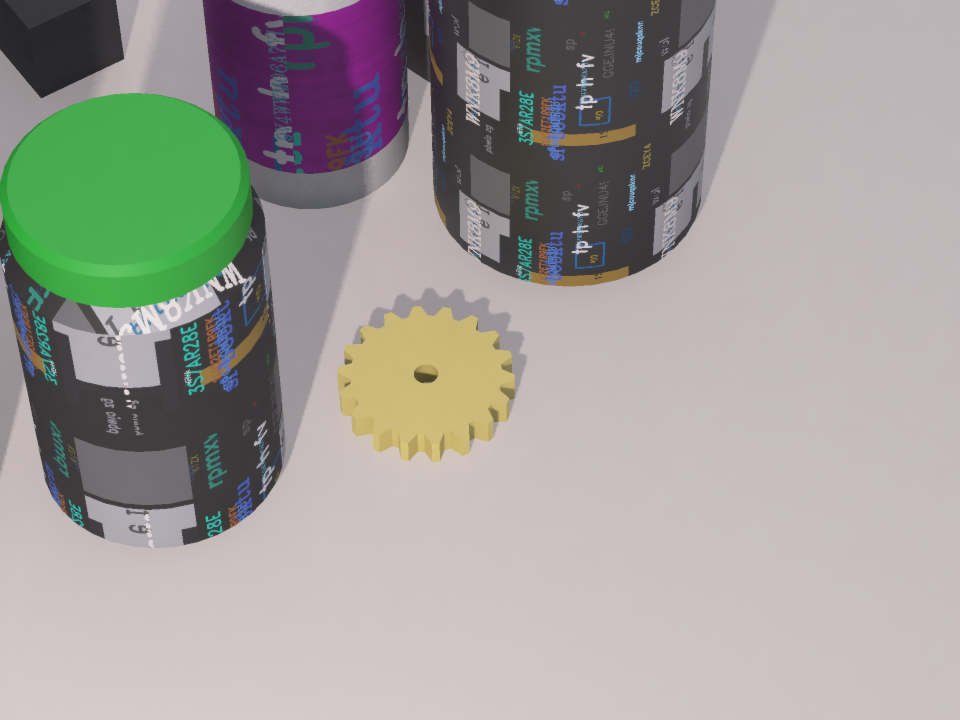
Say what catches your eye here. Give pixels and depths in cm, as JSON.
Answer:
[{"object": "gear", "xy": [426, 383], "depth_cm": 79.4}]

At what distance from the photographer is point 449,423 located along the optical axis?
2.577ft

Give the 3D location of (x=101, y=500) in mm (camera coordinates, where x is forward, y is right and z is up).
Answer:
(751, -96, -36)

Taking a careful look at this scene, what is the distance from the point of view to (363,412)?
2.585 ft

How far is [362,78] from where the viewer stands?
2.661ft

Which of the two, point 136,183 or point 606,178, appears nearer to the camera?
point 136,183

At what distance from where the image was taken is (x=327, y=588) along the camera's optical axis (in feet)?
2.499

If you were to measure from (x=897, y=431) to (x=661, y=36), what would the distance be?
0.128 meters

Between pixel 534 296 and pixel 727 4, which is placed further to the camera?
pixel 727 4

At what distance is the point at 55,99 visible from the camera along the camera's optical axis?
87.3 cm

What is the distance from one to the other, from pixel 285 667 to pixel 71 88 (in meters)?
0.217

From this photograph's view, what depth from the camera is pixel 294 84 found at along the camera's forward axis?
0.805 metres

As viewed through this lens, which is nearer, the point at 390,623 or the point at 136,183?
the point at 136,183

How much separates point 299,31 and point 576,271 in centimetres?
10.1

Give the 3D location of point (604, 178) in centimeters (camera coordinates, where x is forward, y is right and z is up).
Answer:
(78.5, 3.3, 4.8)

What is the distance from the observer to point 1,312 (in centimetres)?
82.1

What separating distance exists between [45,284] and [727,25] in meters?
0.277

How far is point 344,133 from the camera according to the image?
0.823 metres
